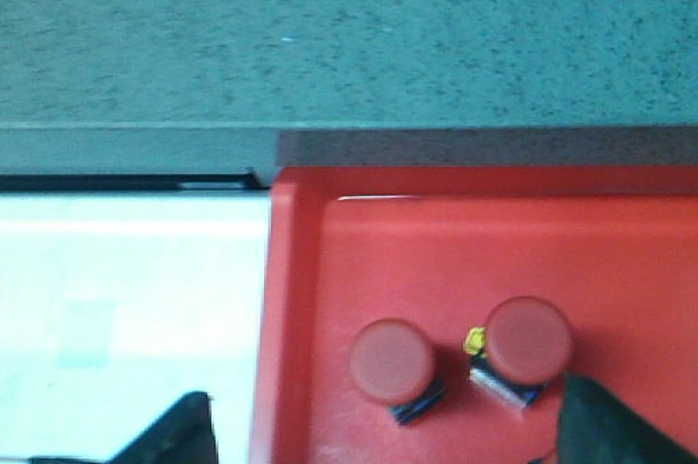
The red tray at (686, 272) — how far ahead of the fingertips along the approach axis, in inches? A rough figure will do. 9 in
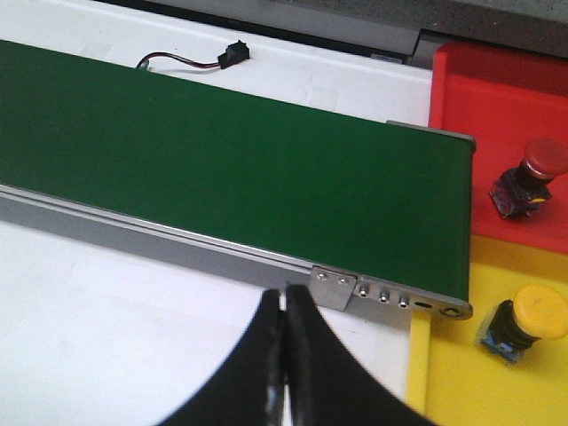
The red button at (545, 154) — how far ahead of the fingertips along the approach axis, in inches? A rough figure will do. 10 in
